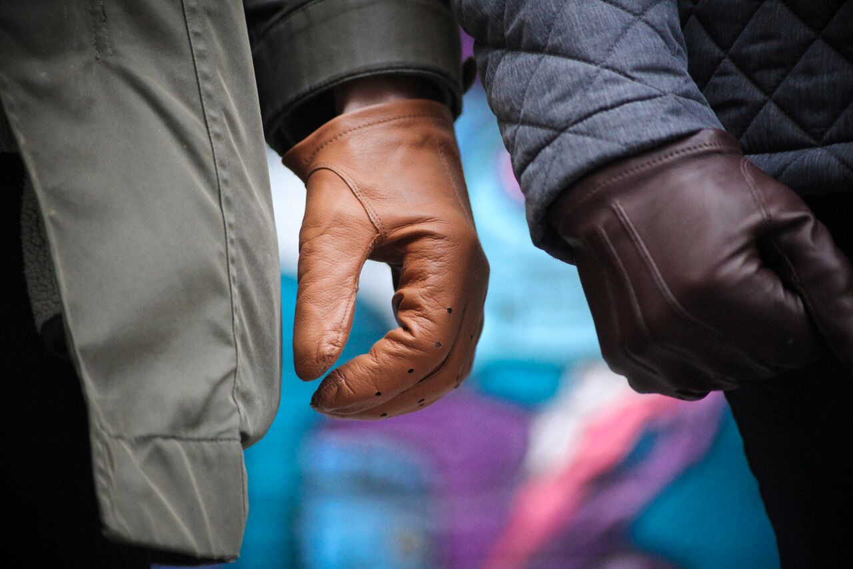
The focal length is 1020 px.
[request] Give the depth of the tan leather glove seen at (402, 230) relative to the camera. Answer in a sentence.
[reply] I'd say 577 mm.
[request] Width across the glove finger seen at (328, 272), please. Tell me briefly.
[reply] Close to 33 mm.
[request] How far should the jaws open to grab the tan leather glove seen at (402, 230)? Tell me briefly.
[reply] 105 mm or so.
[request] Give me the direct distance from the glove finger seen at (328, 272) to the tan leather glove seen at (402, 230). Tell me briefly.
[reply] ~50 mm
